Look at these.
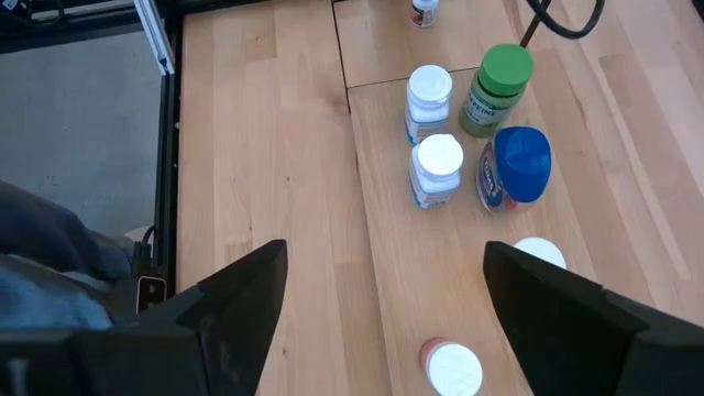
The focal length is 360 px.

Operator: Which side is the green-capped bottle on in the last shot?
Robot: right
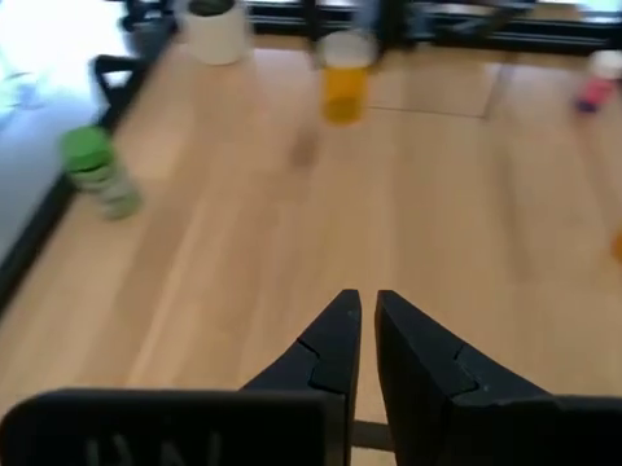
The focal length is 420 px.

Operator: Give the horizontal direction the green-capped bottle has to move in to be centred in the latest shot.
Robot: right
